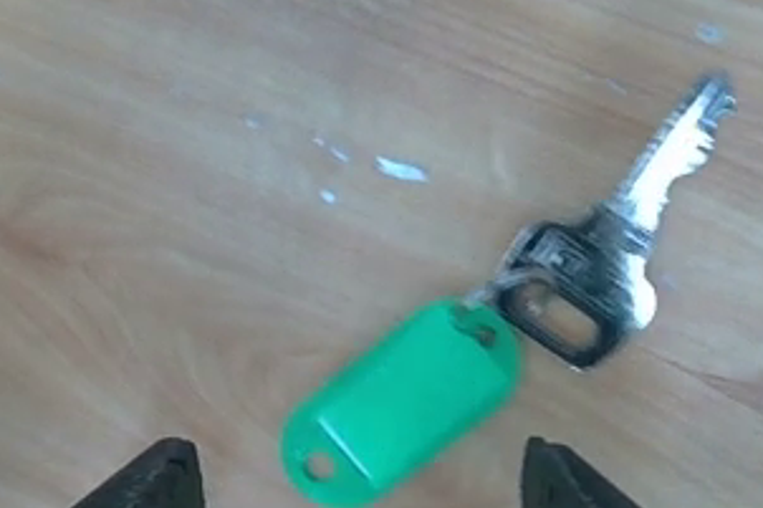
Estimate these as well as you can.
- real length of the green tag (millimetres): 48
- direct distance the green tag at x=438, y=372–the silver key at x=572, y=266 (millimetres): 29
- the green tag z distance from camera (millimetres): 186
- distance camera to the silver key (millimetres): 181
